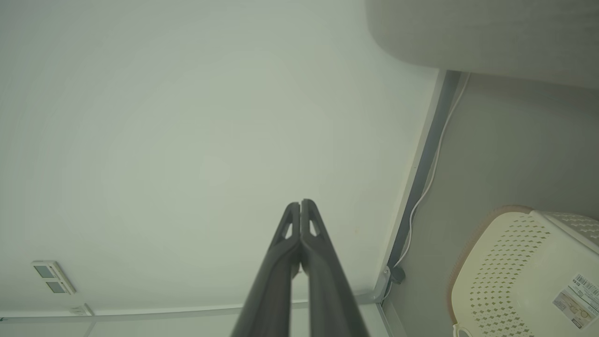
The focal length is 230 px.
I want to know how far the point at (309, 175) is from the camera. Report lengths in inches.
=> 28.7 in
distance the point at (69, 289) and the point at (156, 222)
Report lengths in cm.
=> 49.3 cm
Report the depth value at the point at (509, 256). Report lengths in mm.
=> 408 mm
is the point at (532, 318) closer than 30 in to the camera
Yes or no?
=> yes
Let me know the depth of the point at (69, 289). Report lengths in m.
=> 0.831 m
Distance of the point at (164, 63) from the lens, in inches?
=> 21.4 in
